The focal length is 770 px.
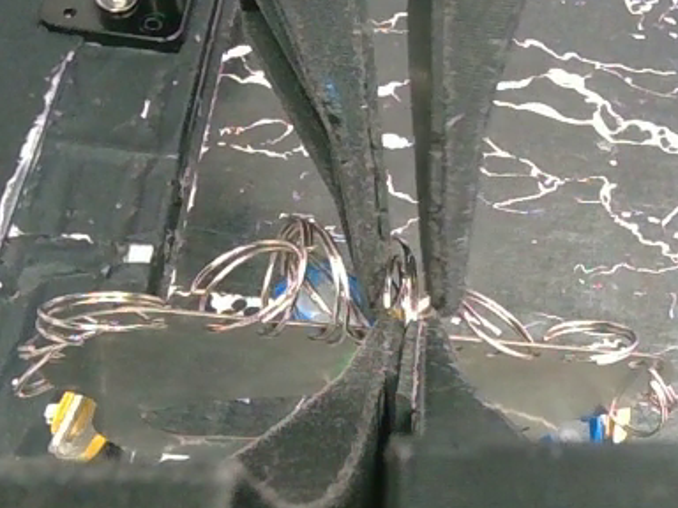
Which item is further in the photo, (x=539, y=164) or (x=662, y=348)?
(x=539, y=164)

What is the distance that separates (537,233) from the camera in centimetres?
36.7

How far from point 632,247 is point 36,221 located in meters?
0.277

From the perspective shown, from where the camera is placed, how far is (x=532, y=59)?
419 millimetres

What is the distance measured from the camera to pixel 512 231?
0.366m

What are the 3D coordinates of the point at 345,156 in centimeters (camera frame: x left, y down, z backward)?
(-0.1, -1.7, -13.7)

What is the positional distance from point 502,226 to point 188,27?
19.4 centimetres

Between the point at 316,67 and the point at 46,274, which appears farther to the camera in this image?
the point at 46,274

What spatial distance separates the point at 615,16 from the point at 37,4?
318mm

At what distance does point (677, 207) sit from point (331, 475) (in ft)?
1.172

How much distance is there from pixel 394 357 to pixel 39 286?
0.259 m

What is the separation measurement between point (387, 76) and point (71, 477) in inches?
15.18

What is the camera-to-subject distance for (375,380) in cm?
10.8

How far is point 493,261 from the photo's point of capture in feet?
1.173

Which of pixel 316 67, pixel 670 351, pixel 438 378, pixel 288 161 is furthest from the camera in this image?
pixel 288 161

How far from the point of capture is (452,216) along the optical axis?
5.54 inches

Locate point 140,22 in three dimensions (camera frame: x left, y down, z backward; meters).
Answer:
(0.099, -0.118, -0.403)

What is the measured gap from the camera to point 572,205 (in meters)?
0.375

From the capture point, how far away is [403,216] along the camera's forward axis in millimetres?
368

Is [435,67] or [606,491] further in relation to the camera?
[435,67]

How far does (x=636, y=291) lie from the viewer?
355mm

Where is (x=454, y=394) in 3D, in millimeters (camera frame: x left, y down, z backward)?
(-15, 18, -100)

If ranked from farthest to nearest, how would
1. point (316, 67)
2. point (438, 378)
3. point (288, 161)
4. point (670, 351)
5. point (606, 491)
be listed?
point (288, 161) > point (670, 351) > point (316, 67) > point (438, 378) > point (606, 491)
